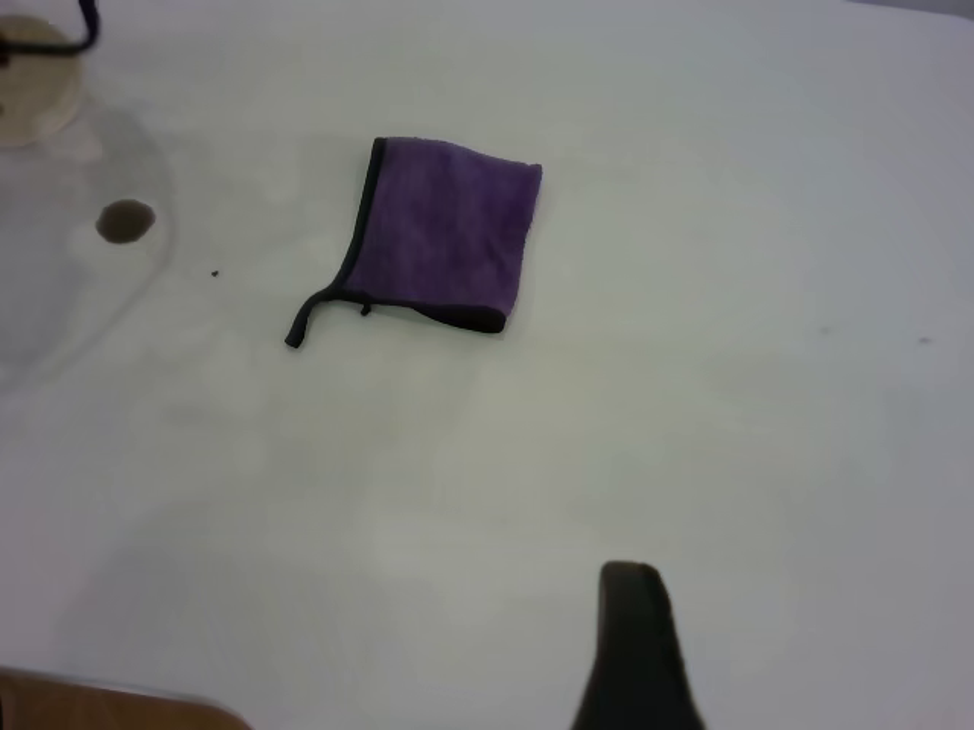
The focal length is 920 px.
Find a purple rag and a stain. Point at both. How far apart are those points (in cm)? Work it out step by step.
Purple rag: at (448, 209), depth ≈ 58.0 cm
Stain: at (124, 221), depth ≈ 58.7 cm
Offset in the image plane ≈ 20.4 cm
Depth offset = 58.7 - 58.0 = 0.7 cm
Distance = sqrt(offset in the image plane^2 + depth offset^2) = sqrt(20.4^2 + 0.7^2) = 20.4 cm
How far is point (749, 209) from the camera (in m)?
0.608
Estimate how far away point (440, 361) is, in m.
0.541
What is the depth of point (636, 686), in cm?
9.4
